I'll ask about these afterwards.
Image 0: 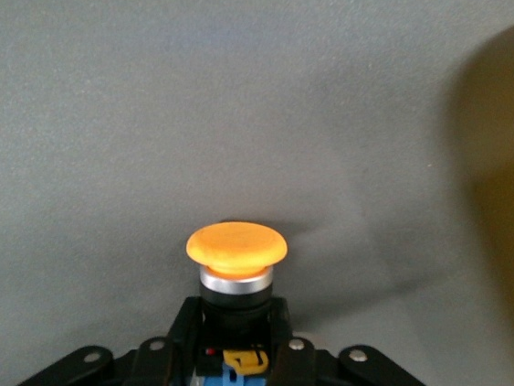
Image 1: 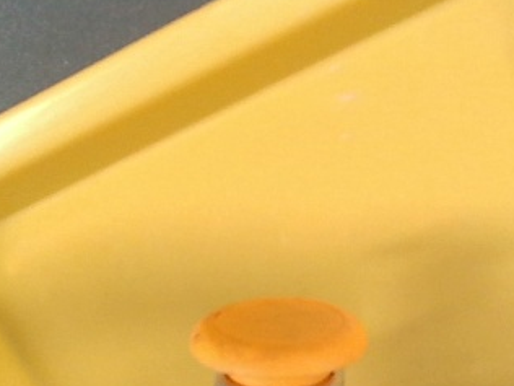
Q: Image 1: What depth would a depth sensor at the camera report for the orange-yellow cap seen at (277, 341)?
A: 129 mm
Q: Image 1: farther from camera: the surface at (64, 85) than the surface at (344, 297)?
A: no
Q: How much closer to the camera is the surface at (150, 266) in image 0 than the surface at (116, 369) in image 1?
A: 58 mm
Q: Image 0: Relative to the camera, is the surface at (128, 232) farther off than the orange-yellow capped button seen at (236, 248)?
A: yes
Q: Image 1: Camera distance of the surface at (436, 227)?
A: 193 mm
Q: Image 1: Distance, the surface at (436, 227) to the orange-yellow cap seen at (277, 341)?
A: 85 mm
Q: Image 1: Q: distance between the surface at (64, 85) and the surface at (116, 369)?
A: 99 mm
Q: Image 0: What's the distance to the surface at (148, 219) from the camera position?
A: 155 mm
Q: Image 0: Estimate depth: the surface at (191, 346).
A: 133 mm
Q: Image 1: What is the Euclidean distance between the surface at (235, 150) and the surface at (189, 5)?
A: 44 mm
